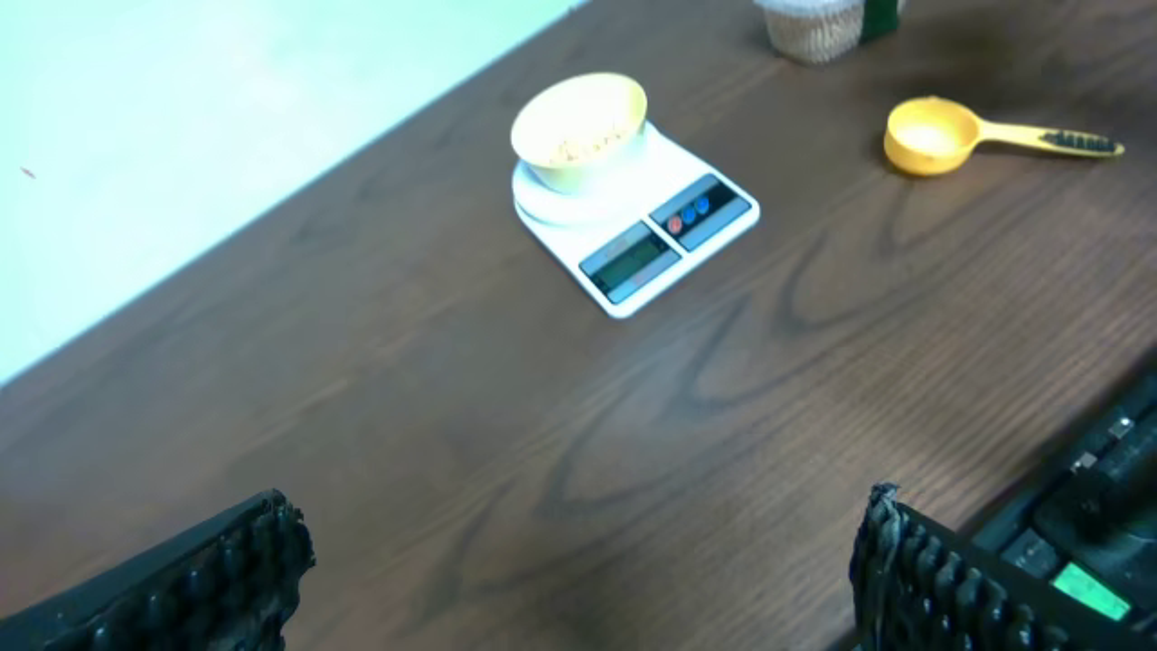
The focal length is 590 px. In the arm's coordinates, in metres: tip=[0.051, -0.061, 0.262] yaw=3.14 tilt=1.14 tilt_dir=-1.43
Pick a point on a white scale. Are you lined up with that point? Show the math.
White scale: at (633, 232)
Where the gripper would land if lowered vertically: below the picture
Error right in the picture ≈ -0.034 m
Error up in the picture ≈ 0.331 m
Picture right, in the arm's axes = (cos(yaw), sin(yaw)) = (cos(3.14), sin(3.14)) = (-1.000, 0.002)
Picture up, in the arm's axes = (-sin(yaw), cos(yaw)) = (-0.002, -1.000)
Move = error right * picture right + error up * picture up = -0.034 * (-1.000, 0.002) + 0.331 * (-0.002, -1.000) = (0.033, -0.331) m
New position = tip + move = (0.051, -0.061) + (0.033, -0.331) = (0.084, -0.392) m
Length of the move = sqrt(0.033^2 + (-0.331)^2) = 0.333 m
Lined up (within 0.02 m)? 0.333 >= 0.02, so no
